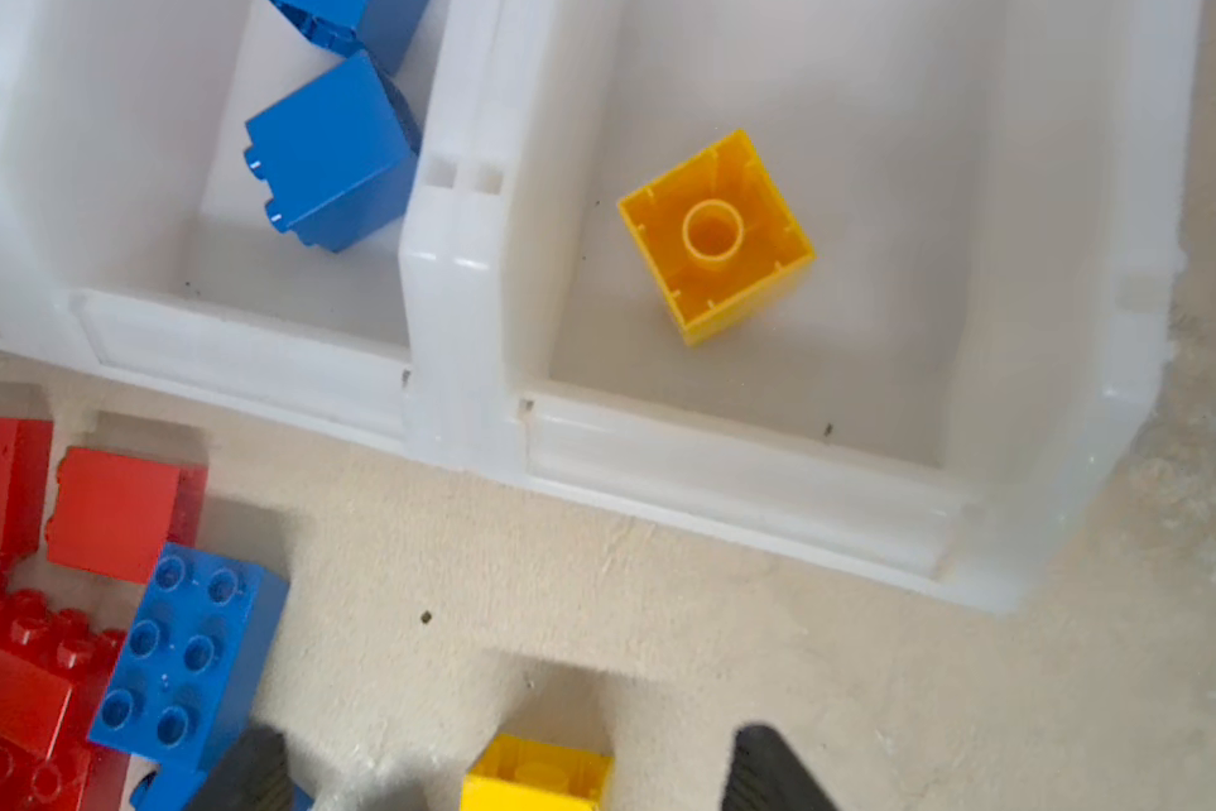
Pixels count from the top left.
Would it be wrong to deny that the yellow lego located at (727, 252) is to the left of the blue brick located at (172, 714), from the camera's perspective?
no
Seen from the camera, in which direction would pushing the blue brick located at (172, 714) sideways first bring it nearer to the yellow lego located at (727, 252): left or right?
right
